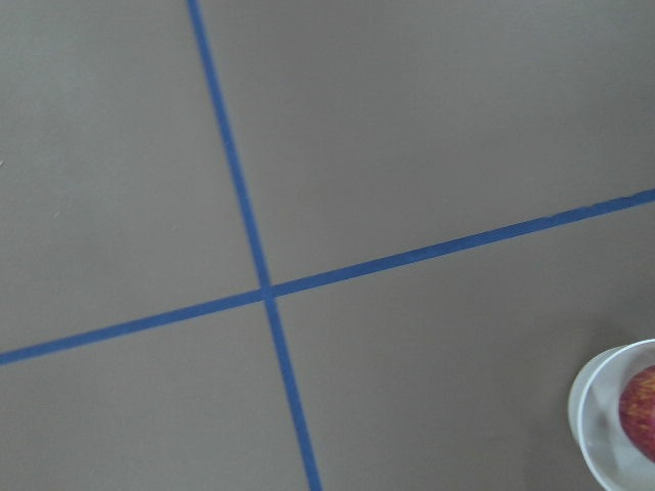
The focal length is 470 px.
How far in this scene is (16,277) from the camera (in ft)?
1.323

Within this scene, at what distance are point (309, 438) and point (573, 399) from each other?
0.208 m

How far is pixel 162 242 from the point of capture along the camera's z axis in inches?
15.59

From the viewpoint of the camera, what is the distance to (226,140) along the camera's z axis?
15.62 inches

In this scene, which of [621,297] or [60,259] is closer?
[621,297]

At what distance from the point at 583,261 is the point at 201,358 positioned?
0.315m

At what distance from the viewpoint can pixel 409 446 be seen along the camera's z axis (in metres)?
0.374

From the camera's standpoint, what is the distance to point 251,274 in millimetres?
389

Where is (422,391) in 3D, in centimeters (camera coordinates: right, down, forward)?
(7.5, 11.4, 37.5)

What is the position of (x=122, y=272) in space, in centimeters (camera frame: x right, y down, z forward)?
(-17.1, 2.1, 39.7)

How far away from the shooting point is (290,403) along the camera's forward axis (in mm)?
381

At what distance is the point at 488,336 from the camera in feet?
1.228

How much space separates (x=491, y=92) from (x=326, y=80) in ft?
0.441

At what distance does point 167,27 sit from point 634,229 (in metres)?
0.417

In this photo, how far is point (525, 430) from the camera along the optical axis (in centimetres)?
36.8

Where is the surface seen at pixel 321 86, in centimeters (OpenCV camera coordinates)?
(-0.5, -13.4, 39.4)

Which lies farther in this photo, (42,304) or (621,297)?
(42,304)

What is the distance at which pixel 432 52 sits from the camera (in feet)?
1.279

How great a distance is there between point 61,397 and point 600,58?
52.0 centimetres

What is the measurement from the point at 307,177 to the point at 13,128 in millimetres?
261
